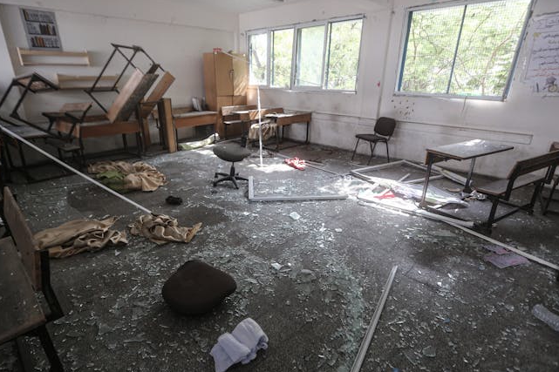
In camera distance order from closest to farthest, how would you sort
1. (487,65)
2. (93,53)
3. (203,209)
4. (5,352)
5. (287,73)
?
(5,352) → (203,209) → (487,65) → (93,53) → (287,73)

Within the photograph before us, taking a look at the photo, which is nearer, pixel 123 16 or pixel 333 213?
pixel 333 213

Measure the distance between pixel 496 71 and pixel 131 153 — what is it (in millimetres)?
6498

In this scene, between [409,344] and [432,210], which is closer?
[409,344]

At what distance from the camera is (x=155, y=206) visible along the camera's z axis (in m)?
3.64

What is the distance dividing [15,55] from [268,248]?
5.48m

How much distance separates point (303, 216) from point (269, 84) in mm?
5210

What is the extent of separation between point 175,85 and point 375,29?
4.54 metres

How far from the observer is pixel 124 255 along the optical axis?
8.53 feet

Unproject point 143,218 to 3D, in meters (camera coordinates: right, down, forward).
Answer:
(-1.48, 0.35, 3.09)

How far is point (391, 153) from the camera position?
6.09 metres

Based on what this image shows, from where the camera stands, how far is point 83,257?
2.55 metres

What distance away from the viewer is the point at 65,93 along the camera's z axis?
5.38 m

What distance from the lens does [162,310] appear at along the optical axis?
199 cm

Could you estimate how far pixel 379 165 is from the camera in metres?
5.48

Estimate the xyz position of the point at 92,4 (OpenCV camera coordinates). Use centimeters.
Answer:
(-349, -336, 538)

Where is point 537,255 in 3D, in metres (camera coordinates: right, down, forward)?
(2.40, 0.66, 2.87)

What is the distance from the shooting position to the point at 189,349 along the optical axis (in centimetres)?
171

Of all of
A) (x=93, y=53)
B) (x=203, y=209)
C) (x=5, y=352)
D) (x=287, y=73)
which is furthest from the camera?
(x=287, y=73)

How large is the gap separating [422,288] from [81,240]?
9.96ft

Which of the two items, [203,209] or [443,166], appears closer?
[203,209]

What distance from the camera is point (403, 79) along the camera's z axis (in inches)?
222

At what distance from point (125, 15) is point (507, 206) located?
288 inches
